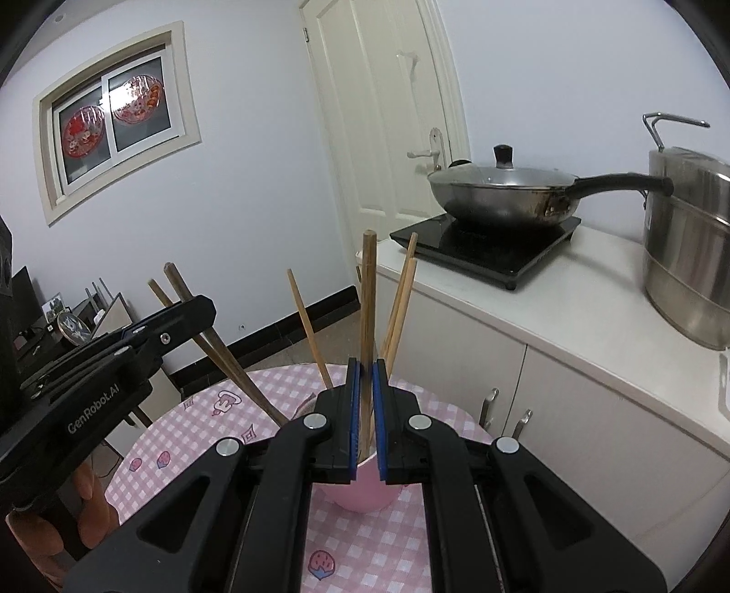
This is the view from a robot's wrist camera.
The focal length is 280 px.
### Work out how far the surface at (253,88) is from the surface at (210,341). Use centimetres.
approximately 162.5 cm

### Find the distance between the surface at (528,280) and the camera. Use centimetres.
approximately 39.3 cm

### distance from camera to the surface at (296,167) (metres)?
approximately 1.451 m

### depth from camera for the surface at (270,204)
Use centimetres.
approximately 145.8 cm

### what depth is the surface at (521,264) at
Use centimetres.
approximately 35.9 cm

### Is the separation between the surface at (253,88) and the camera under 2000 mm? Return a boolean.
true

